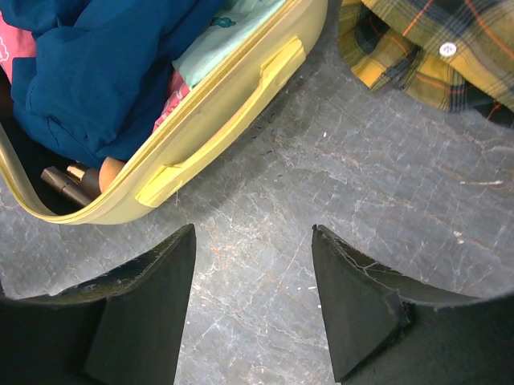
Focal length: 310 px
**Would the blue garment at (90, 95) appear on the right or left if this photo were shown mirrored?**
right

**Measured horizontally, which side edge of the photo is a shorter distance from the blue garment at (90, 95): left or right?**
left

